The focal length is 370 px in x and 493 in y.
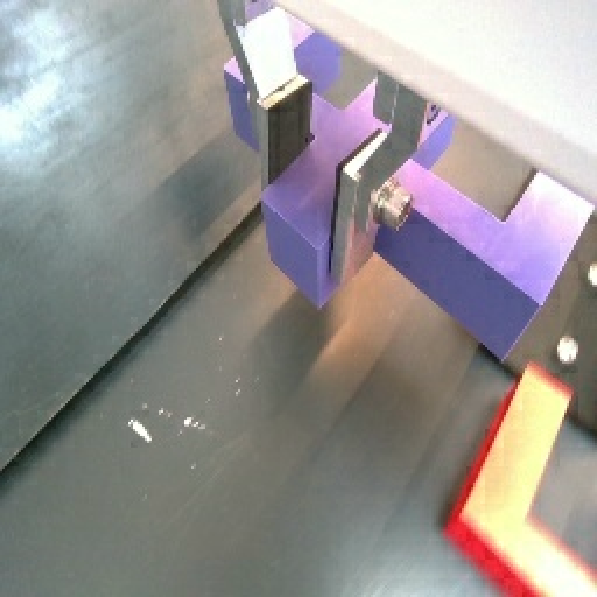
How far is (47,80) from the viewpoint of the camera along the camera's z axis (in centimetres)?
21.0

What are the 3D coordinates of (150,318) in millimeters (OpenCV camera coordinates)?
(-90, 8, 233)

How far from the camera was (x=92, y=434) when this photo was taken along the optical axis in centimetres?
20.9

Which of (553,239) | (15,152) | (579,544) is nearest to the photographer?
(553,239)

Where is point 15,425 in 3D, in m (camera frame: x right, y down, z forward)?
(-0.151, 0.051, 0.198)

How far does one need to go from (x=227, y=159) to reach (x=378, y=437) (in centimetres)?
17.4

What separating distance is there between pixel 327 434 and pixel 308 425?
1.1cm

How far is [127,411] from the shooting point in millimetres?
214

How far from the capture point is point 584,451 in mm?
186

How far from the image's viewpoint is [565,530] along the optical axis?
0.559ft

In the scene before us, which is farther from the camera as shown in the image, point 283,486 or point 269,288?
point 269,288

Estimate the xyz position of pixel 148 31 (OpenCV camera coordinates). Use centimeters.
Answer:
(-9.4, -13.3, 23.8)

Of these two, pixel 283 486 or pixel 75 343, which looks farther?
pixel 75 343

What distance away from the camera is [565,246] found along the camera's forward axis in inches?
5.19

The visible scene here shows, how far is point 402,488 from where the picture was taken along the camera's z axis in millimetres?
184

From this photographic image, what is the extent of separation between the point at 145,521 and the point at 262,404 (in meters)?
0.075

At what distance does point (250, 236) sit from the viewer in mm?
270

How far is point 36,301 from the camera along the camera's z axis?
0.204m

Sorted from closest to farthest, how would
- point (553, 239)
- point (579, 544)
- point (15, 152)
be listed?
point (553, 239), point (579, 544), point (15, 152)

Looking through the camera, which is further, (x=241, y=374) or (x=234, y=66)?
(x=241, y=374)

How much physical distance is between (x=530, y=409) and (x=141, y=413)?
204 millimetres

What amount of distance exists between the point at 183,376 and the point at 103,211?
0.090 meters

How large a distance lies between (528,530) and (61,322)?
24.4 centimetres
